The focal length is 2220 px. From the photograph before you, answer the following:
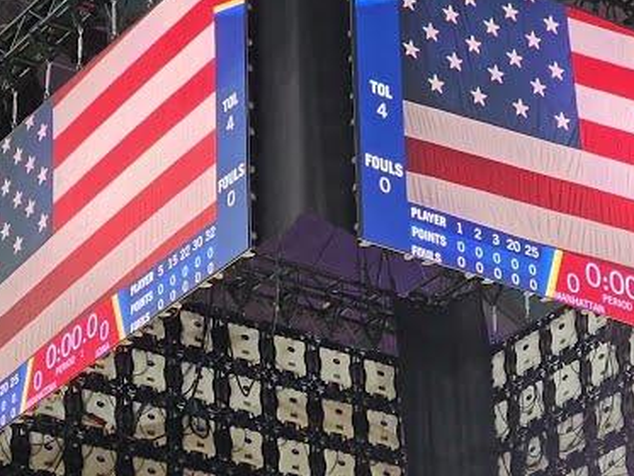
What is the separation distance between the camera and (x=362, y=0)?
13.7m

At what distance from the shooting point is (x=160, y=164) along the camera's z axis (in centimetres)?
1397

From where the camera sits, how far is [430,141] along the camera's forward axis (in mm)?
13409

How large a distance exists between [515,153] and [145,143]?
2385 mm

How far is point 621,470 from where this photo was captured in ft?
55.2

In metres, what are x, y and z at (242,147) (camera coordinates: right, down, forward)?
(-0.44, -0.54, 13.09)

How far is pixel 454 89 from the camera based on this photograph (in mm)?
13801

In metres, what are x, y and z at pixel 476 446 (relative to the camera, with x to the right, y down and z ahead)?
(1.24, 1.61, 17.15)

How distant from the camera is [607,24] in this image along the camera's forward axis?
1501 centimetres

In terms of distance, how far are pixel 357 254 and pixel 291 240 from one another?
3.93 ft

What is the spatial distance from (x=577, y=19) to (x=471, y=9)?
94 cm

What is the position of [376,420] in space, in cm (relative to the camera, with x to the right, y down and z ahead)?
(46, 142, 1720)

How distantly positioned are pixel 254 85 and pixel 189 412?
3775mm

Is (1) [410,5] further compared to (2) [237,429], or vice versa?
(2) [237,429]

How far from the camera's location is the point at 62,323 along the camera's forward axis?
48.0 feet

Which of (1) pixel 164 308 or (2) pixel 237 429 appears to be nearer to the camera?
(1) pixel 164 308

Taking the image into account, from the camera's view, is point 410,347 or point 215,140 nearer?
point 215,140

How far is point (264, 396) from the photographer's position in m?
16.7

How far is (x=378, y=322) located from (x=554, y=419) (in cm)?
165

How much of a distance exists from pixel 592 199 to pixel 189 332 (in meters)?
3.83

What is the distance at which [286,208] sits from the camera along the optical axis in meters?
12.8
